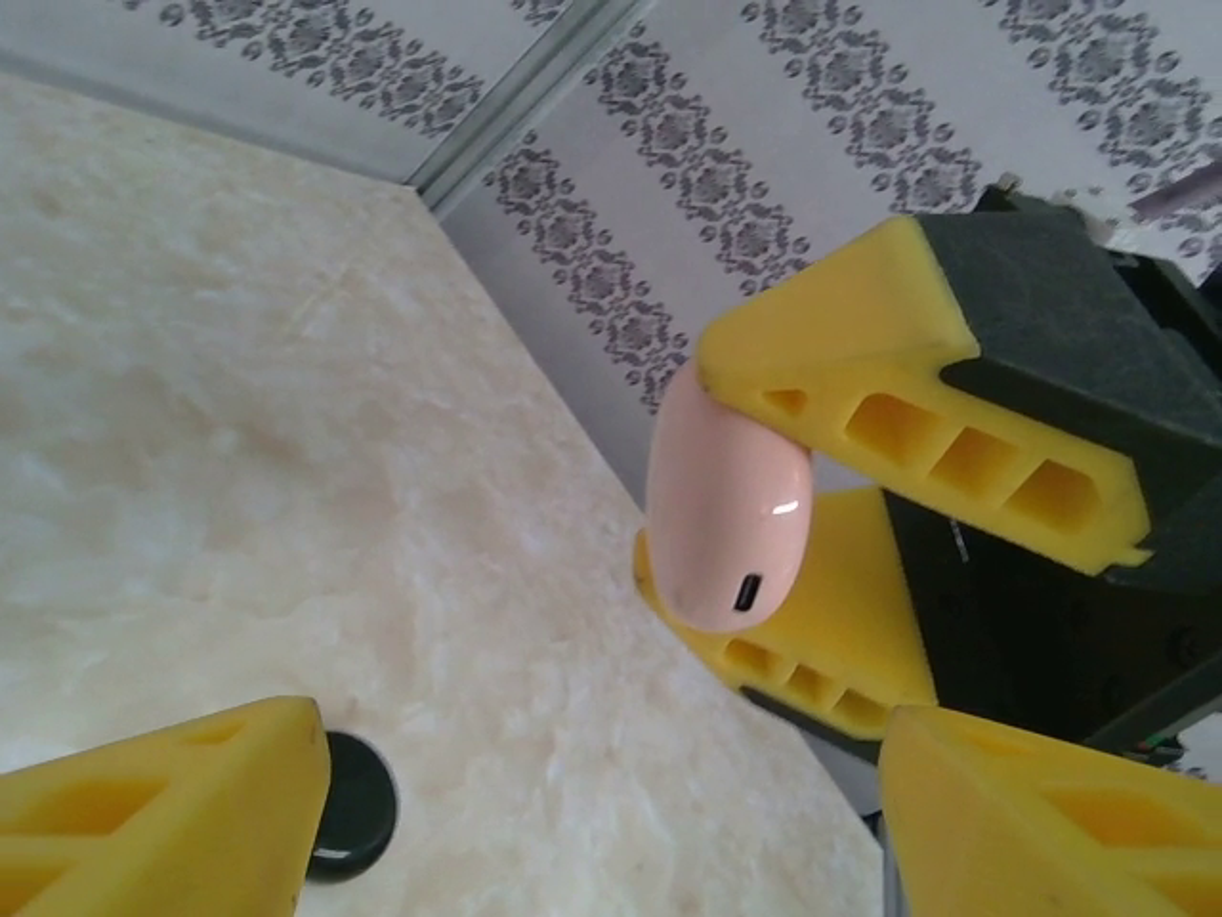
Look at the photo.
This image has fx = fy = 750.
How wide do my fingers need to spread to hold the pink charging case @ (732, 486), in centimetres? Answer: 2.8 centimetres
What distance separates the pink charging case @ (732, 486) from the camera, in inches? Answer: 4.4 inches
